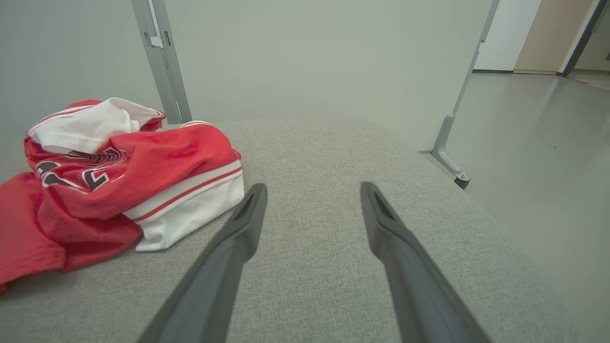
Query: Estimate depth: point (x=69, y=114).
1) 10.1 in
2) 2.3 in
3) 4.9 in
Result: 1)
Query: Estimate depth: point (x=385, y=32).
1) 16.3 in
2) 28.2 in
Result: 2)
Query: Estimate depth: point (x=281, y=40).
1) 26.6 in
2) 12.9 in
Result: 1)
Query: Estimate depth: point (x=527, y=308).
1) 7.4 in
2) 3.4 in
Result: 1)
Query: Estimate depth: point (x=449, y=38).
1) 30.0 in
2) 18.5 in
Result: 1)
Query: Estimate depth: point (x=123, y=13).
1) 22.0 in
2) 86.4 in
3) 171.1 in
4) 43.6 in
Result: 1)
